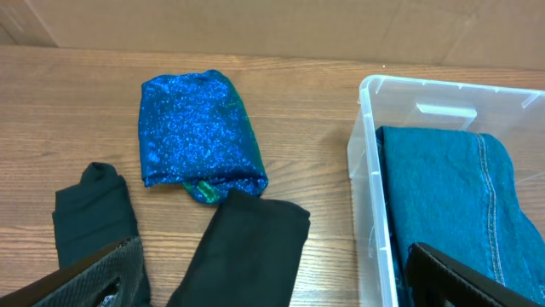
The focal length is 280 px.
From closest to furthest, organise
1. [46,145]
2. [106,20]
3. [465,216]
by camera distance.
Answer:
[465,216] < [46,145] < [106,20]

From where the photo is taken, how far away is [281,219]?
0.346 m

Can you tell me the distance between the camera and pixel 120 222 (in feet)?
1.182

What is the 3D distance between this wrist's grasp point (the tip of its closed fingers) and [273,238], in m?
0.252

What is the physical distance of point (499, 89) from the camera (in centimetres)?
37.0

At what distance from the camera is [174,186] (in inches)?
16.64

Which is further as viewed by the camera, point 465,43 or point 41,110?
point 465,43

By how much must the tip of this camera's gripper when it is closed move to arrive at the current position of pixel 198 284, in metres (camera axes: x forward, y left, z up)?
(0.213, 0.083, -0.112)

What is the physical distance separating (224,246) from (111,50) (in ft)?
1.615

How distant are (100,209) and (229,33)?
0.385 metres

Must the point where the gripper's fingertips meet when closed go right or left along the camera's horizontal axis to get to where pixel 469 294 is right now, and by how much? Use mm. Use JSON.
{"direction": "right", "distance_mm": 48}

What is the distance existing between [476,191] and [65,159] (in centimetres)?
60.2

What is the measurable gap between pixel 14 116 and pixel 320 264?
56.6cm

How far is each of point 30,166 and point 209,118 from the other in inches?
11.61

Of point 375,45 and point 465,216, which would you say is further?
point 375,45

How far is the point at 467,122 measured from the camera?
0.406 m

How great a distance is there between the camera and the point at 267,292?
31.0 cm

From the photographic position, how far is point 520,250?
12.86 inches

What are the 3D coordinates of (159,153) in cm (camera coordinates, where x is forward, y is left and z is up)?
(38.6, 15.9, 0.2)

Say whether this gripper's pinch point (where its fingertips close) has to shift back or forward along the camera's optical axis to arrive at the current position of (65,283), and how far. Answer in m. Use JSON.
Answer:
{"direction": "back", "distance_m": 0.033}

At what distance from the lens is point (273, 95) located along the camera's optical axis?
53.1cm

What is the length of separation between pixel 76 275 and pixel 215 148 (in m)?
0.333

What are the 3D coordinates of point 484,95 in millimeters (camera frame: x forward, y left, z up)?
(378, -291, 80)

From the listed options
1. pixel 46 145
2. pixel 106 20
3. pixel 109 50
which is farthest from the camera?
pixel 109 50

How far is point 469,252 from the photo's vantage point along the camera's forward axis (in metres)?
0.320

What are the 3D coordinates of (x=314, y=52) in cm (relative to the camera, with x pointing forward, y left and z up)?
(57.8, -8.6, 21.3)
